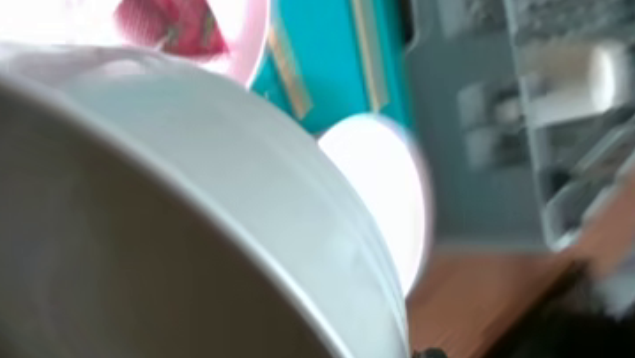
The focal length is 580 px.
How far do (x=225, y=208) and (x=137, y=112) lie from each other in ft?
0.057

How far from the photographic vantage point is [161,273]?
13.3cm

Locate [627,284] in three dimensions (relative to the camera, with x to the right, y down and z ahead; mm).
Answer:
(588, 202, 1023)

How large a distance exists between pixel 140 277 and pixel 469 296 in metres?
0.404

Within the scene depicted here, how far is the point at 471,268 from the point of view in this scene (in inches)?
19.44

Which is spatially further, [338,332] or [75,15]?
[75,15]

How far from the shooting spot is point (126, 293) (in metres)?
0.137

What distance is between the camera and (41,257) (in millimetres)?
134

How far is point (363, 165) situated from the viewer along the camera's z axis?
360 mm

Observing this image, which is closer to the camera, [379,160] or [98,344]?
[98,344]

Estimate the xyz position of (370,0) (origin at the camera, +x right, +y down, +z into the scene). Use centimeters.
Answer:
(3.7, -12.3, 39.4)

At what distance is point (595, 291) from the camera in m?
0.667

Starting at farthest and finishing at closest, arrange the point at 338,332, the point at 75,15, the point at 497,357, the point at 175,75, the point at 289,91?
the point at 497,357 → the point at 289,91 → the point at 75,15 → the point at 175,75 → the point at 338,332

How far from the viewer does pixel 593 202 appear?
45.3 cm

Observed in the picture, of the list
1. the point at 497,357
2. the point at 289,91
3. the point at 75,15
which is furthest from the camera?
the point at 497,357

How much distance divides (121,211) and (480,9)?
1.004 feet

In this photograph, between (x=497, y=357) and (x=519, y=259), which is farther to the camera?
(x=519, y=259)

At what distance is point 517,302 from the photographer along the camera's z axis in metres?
0.556

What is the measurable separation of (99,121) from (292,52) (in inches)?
11.58

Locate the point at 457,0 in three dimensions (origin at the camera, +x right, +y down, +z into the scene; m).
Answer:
(0.094, -0.120, 0.377)

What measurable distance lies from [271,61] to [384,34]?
0.103m

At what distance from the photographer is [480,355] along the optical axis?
0.505 m

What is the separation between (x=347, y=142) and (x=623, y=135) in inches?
16.07
